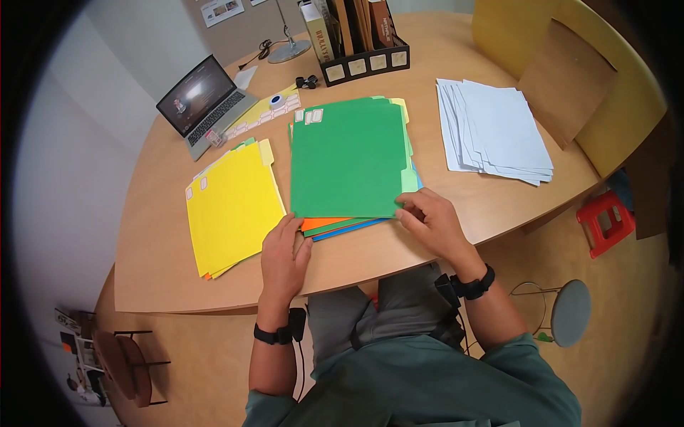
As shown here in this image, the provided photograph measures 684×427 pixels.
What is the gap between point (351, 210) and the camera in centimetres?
41.2

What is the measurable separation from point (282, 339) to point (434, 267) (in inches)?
17.01

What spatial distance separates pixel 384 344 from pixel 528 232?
1.091m

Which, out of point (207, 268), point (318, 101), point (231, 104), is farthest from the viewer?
point (231, 104)

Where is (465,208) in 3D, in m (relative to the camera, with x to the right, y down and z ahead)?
(0.226, -0.014, 0.378)

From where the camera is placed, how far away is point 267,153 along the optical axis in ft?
1.671

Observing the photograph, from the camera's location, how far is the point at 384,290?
0.613 m

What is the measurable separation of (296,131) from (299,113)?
0.066 metres

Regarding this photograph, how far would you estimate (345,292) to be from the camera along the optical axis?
0.657 m

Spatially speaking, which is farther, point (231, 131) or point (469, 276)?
point (231, 131)

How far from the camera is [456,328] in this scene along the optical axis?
43.4 cm

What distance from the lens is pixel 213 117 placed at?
26.11 inches

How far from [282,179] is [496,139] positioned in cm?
51.5

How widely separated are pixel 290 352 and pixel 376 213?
0.322 meters

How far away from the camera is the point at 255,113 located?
612mm

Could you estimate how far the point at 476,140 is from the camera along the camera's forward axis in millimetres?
417

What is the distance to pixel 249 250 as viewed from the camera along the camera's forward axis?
41.8cm

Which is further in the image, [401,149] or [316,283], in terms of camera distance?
[401,149]

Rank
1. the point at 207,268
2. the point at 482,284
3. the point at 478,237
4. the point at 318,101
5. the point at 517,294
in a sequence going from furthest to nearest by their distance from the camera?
the point at 517,294 > the point at 318,101 > the point at 207,268 > the point at 478,237 > the point at 482,284

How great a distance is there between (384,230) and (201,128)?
78.2 centimetres

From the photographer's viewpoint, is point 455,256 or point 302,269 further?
point 302,269

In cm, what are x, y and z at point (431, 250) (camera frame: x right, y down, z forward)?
(13.3, 5.6, 33.1)

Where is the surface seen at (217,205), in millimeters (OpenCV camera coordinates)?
(-320, -24, 468)
